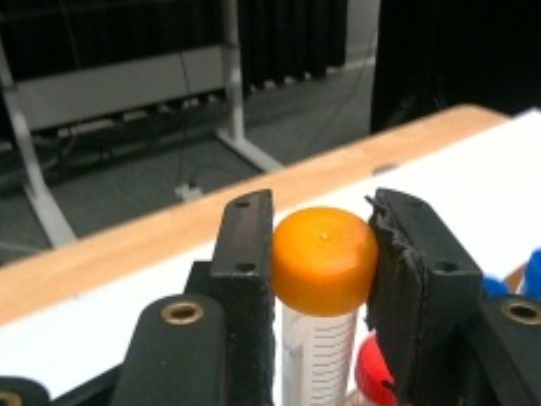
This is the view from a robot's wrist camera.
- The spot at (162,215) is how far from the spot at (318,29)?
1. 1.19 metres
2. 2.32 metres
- 2
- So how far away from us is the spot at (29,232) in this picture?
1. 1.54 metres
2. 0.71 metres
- 1
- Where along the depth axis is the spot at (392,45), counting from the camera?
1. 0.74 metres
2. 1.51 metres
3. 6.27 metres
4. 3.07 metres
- 2
